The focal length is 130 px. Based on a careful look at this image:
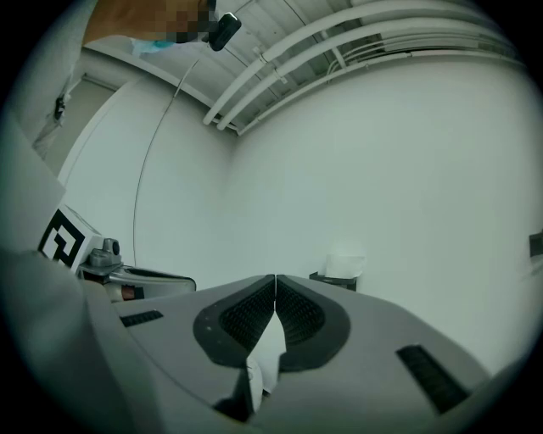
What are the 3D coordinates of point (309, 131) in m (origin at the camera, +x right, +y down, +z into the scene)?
(0.260, -0.582, 0.800)

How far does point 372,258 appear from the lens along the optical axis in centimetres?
42.2

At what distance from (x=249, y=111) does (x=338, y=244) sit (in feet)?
5.83

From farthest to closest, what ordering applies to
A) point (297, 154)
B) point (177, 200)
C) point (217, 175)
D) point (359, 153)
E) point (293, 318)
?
point (217, 175) → point (177, 200) → point (297, 154) → point (359, 153) → point (293, 318)

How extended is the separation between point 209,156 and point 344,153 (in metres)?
1.37

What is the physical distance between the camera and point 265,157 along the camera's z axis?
1034 millimetres

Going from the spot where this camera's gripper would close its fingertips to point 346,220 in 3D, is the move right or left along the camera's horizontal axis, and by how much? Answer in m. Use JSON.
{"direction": "right", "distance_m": 0.338}

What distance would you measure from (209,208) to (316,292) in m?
1.36

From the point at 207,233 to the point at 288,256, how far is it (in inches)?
35.30

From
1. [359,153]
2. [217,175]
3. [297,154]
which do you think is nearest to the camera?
[359,153]

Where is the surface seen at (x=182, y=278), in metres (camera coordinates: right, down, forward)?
(-0.119, 0.086, 0.139)

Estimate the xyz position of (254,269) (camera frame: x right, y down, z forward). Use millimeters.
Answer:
(-115, 364, 798)

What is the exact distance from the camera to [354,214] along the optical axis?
51.1 centimetres

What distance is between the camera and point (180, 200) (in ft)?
3.43

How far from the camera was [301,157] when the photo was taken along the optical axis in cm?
78.7

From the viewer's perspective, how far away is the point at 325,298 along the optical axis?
0.214 ft

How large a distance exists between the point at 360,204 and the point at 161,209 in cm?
141.5

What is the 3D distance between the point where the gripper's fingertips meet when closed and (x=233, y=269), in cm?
96.4

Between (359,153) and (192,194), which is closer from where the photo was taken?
(359,153)

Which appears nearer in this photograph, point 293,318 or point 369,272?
point 293,318

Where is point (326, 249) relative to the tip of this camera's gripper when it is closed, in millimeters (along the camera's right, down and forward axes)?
(255, 113, 449)

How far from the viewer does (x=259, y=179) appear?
1.01m

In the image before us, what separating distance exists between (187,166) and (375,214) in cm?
154.6

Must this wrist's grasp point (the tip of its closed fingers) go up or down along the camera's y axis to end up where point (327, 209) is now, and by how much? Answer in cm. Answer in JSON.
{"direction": "up", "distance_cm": 7.2}

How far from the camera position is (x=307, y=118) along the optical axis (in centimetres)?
84.9

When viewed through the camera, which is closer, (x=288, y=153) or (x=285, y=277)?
(x=285, y=277)

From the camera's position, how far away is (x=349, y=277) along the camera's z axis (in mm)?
461
